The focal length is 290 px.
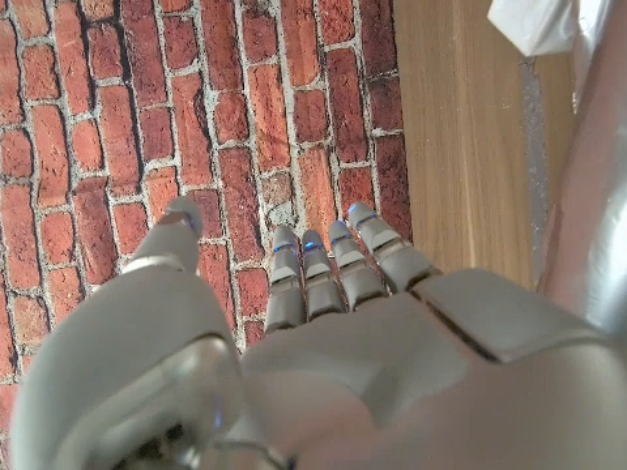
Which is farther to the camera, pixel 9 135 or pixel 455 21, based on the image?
pixel 9 135

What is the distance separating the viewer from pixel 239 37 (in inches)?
20.45

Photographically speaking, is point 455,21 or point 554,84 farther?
point 455,21

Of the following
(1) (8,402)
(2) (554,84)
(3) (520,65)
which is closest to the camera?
(2) (554,84)

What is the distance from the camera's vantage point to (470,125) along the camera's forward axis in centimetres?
34.8

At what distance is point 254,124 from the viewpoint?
52.2 cm

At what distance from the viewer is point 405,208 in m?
0.541

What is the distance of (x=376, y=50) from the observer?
532 millimetres

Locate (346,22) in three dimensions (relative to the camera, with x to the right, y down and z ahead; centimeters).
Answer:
(5.4, -34.2, 52.9)

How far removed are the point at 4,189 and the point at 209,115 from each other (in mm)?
402

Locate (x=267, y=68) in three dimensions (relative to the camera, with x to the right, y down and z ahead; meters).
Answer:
(-0.087, -0.275, 0.523)

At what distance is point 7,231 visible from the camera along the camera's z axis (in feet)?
1.548

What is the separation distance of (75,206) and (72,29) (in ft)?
0.978

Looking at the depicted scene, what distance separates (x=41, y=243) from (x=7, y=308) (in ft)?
0.418

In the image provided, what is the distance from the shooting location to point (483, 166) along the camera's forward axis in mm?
332

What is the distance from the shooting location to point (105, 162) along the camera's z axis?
0.500 metres

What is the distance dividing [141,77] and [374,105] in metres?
0.421

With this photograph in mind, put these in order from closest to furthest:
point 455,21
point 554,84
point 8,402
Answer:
point 554,84, point 455,21, point 8,402

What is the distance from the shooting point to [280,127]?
1.717 ft

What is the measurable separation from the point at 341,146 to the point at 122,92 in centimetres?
40.9

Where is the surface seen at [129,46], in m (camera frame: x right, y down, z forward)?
(-0.333, -0.313, 0.498)

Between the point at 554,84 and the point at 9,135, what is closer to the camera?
the point at 554,84

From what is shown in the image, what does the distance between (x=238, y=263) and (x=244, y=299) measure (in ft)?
0.213
